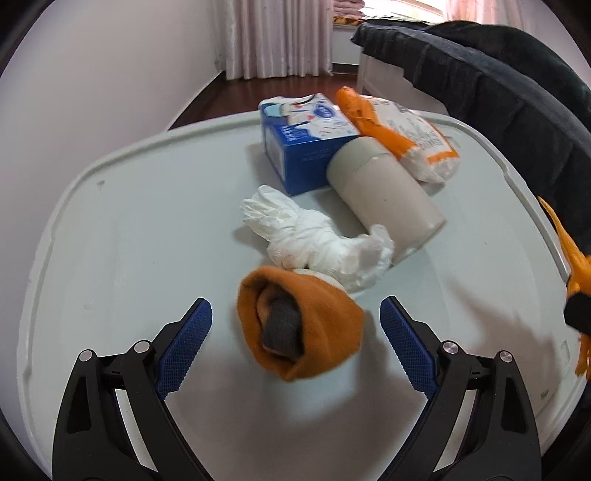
**Question:** Report the depth value at point (395, 235). Roughly is fine.
**Answer:** Roughly 12 centimeters from the viewpoint.

**Question:** ok so point (316, 93) and point (380, 130), which one is further away from the camera in this shot
**Answer:** Probably point (316, 93).

**Question:** How much greater is the camera distance to point (357, 61) than to point (386, 375)? Roughly is fine.
**Answer:** Approximately 130 centimeters.

**Question:** What depth would a depth sensor at the camera report for point (189, 333)? Roughly is fine.
**Answer:** The camera is 8 centimeters from point (189, 333).

**Question:** What depth would a depth sensor at the camera report for point (278, 148)? Roughly is fine.
**Answer:** Roughly 14 centimeters from the viewpoint.

**Question:** Please give distance of point (380, 130) from point (316, 93). Roughly is fine.
**Answer:** It comes to 135 centimeters.

**Question:** Please determine how far apart point (357, 61) and point (189, 333) are. Roughly is fine.
**Answer:** My estimate is 208 centimeters.

